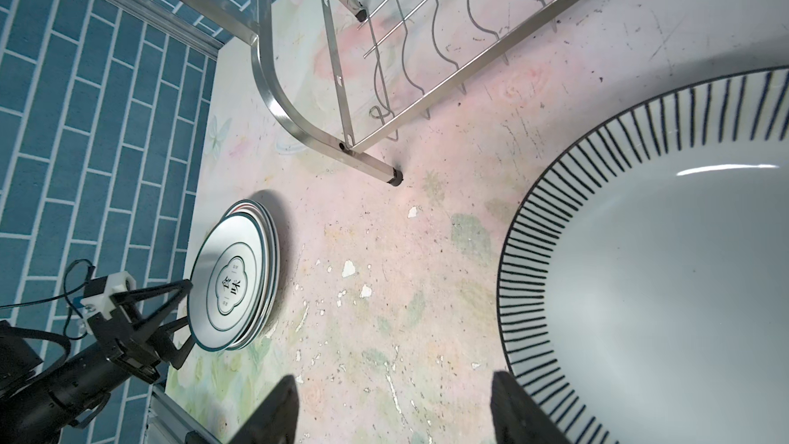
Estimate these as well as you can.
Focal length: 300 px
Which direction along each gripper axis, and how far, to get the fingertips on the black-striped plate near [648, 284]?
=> Move the gripper 14.8 cm to the right, 2.2 cm down and 7.5 cm forward.
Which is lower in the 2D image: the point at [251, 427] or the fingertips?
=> In the 2D image, the point at [251, 427] appears lower than the fingertips.
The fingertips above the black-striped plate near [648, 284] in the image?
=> No.
